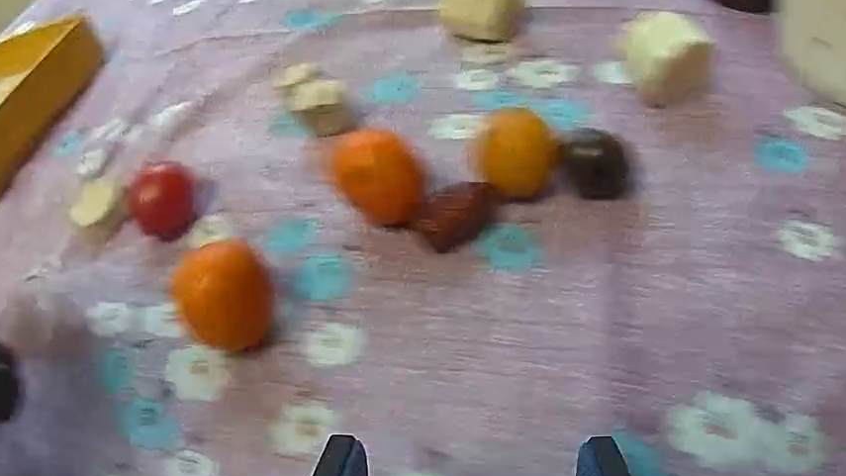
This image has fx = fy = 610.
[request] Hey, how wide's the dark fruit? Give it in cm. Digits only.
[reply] 2.5
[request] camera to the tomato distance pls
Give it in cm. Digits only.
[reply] 22.5
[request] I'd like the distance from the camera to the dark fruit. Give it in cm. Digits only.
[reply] 20.1
